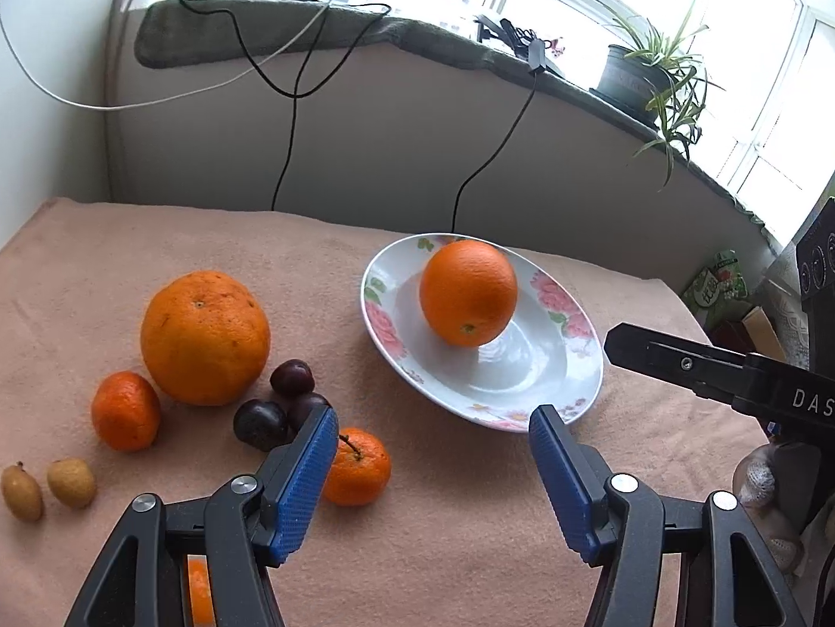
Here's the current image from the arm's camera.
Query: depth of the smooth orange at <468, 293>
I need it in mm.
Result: 209 millimetres
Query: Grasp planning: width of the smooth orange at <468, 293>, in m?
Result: 0.061 metres
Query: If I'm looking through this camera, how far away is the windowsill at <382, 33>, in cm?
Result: 30.0 centimetres
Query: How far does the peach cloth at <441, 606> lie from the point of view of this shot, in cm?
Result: 13.1 centimetres
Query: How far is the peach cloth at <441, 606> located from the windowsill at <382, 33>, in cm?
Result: 46.8 centimetres
